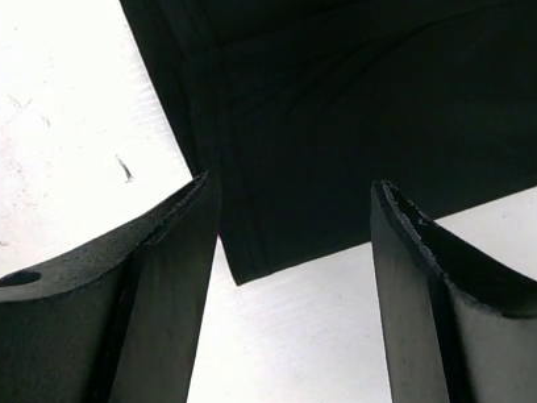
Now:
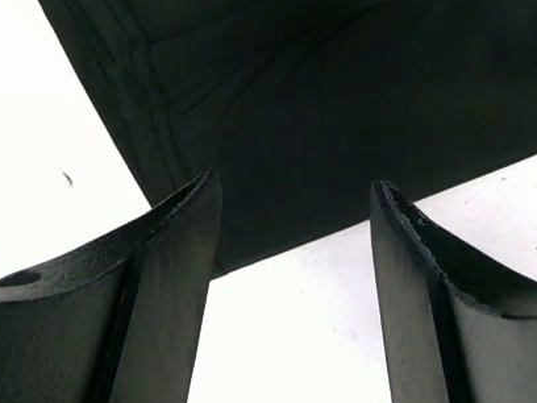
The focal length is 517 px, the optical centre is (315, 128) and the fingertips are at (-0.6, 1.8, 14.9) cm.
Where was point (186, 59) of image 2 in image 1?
[252, 62]
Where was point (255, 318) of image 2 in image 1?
[291, 320]
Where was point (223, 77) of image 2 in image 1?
[286, 81]
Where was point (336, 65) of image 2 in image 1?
[390, 77]
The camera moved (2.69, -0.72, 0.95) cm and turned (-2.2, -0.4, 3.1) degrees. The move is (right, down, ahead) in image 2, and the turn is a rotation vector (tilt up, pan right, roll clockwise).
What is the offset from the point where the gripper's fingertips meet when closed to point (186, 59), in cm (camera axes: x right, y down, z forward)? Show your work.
Match in image 1: (252, 62)
Lens distortion: small
Without the rotation = (252, 62) rotated by (2.2, 0.4, -3.1) degrees = (251, 45)
Shift in x = 251 - 186 = 65 px
Pixels from centre = 251 - 315 = -64 px
Depth = (focal length × move right - pixels from centre × move ahead) / shift = (517 × 2.69 - (-64) × 0.95) / 65 = (1390.73 - (-60.8)) / 65 = 1451.53 / 65 = 22.3 cm
Right of the camera = (x - centre x) × depth / focal length = (186 - 315) × 22.3 / 517 = -5.6 cm
Down from the camera = (y - centre y) × depth / focal length = (59 - 128) × 22.3 / 517 = -3.0 cm
From the fingertips = (right, down, depth) - fingertips = (-5.6, -3.0, 22.3) - (-0.6, 1.8, 14.9) = (-5.0, -4.8, 7.4) cm
If I closed now, would that point be between the fingertips? no
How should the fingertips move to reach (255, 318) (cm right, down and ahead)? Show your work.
Match in image 1: (291, 320)
Lens distortion: small
Without the rotation = (291, 320) rotated by (2.2, 0.4, -3.1) degrees = (305, 299)
Shift in x = 305 - 255 = 50 px
Pixels from centre = 305 - 315 = -10 px
Depth = (focal length × move right - pixels from centre × move ahead) / shift = (517 × 2.69 - (-10) × 0.95) / 50 = (1390.73 - (-9.5)) / 50 = 1400.23 / 50 = 28.0 cm
Right of the camera = (x - centre x) × depth / focal length = (255 - 315) × 28.0 / 517 = -3.2 cm
Down from the camera = (y - centre y) × depth / focal length = (318 - 128) × 28.0 / 517 = 10.3 cm
From the fingertips = (right, down, depth) - fingertips = (-3.2, 10.3, 28.0) - (-0.6, 1.8, 14.9) = (-2.6, 8.5, 13.1) cm
If I closed now, would that point be between the fingertips? no
